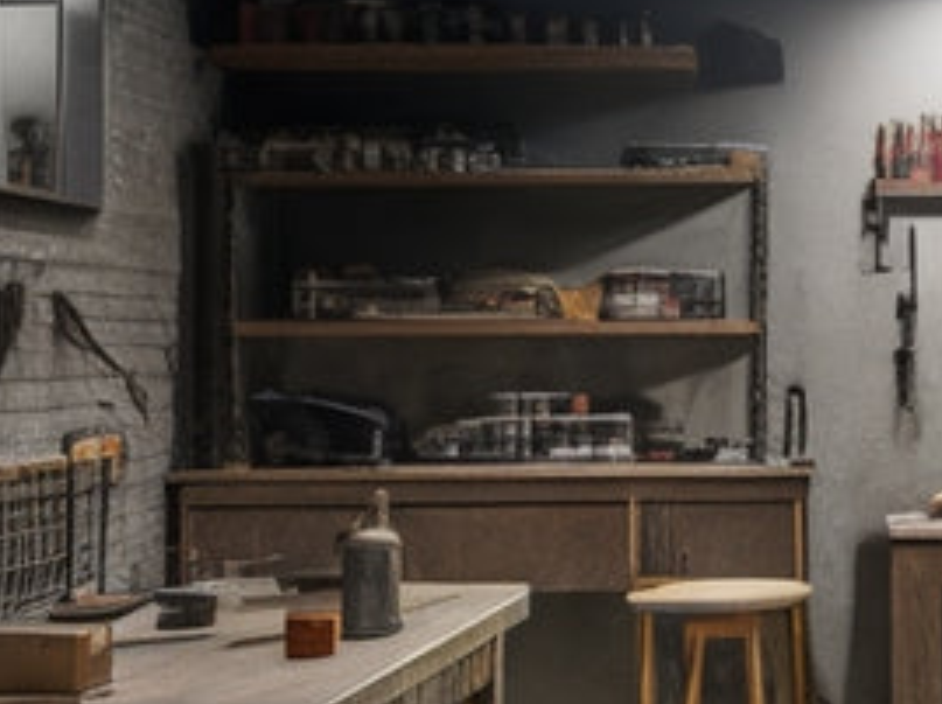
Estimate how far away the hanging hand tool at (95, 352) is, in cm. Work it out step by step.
Edges: (50, 301), (151, 418)
Physical span across the view ≈ 41.6 cm
Span in the image = sqrt((151 - 50)^2 + (418 - 301)^2) = 155 px
Focal length ≈ 2510 px
Distance from the camera = focal length * physical span / span in the image = 2510 * 41.6 / 155 = 673.7 cm
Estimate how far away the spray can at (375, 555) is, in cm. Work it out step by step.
Edges: (374, 491), (376, 639)
Physical span across the view ≈ 29.2 cm
Span in the image = sqrt((376 - 374)^2 + (639 - 491)^2) = 148 px
Distance from the camera = focal length * physical span / span in the image = 2510 * 29.2 / 148 = 495.2 cm
